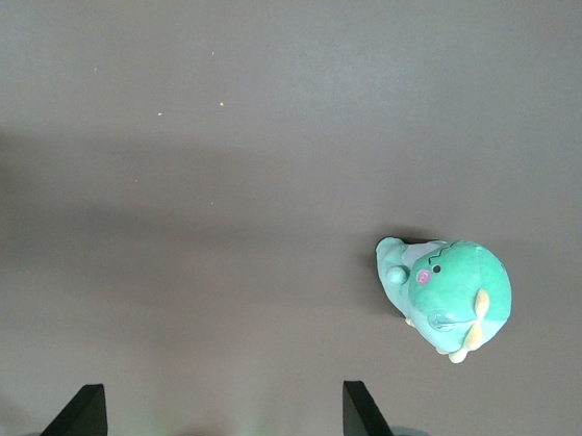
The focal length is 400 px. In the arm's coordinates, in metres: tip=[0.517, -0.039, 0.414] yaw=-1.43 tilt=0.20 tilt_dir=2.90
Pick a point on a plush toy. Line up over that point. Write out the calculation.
Plush toy: pixel (447, 297)
Spot straight below the gripper: (262, 196)
Offset right in the image ≈ 0.196 m
Offset up in the image ≈ -0.073 m
Image right, in the arm's axes = (cos(yaw), sin(yaw)) = (cos(-1.43), sin(-1.43)) = (0.140, -0.990)
Image up, in the arm's axes = (-sin(yaw), cos(yaw)) = (0.990, 0.140)
Move = offset right * image right + offset up * image up = 0.196 * (0.140, -0.990) + (-0.073) * (0.990, 0.140) = (-0.045, -0.204) m
Goal = tip + move = (0.517, -0.039) + (-0.045, -0.204) = (0.472, -0.243) m
Length of the move = sqrt((-0.045)^2 + (-0.204)^2) = 0.209 m
Already lined up (within 0.02 m)? 0.209 >= 0.02, so no
